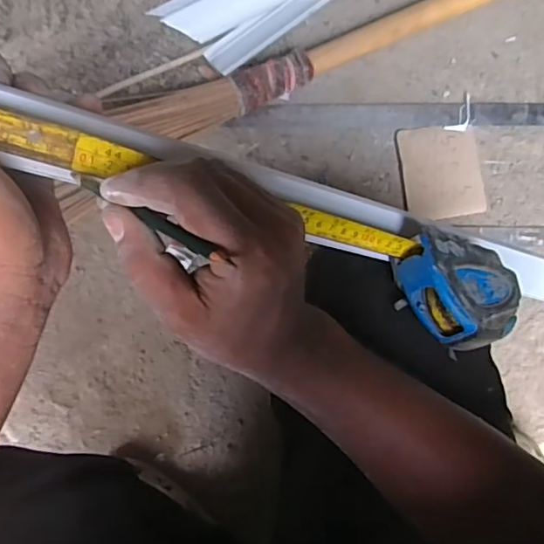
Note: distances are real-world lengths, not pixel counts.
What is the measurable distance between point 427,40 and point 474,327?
1.702ft

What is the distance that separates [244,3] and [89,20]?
19.3cm

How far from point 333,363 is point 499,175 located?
0.54 m

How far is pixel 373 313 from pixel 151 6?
1.651ft

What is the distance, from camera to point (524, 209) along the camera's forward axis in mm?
764

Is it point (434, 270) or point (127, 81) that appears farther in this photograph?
point (127, 81)

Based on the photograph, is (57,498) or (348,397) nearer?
(348,397)

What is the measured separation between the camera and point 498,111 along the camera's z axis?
30.03 inches

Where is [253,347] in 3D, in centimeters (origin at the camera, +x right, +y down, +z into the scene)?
(-1.0, 4.1, 31.0)

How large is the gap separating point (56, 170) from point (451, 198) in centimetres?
56.3

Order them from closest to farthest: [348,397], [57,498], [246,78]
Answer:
1. [348,397]
2. [57,498]
3. [246,78]

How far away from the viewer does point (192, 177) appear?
270 mm

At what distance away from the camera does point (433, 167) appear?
0.75m

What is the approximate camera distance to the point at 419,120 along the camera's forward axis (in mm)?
763

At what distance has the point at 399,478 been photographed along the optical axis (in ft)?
1.19

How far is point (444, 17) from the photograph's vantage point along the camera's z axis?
73.6 cm

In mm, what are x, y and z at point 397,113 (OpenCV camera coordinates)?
(168, -210, 767)

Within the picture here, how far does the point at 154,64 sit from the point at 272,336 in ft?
1.85

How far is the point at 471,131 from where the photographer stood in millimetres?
762

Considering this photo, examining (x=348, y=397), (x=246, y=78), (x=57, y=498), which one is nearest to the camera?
(x=348, y=397)

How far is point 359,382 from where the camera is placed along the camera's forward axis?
0.34 m

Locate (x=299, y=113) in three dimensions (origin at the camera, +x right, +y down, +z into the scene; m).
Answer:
(0.037, -0.208, 0.768)

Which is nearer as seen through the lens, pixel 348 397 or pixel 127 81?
pixel 348 397
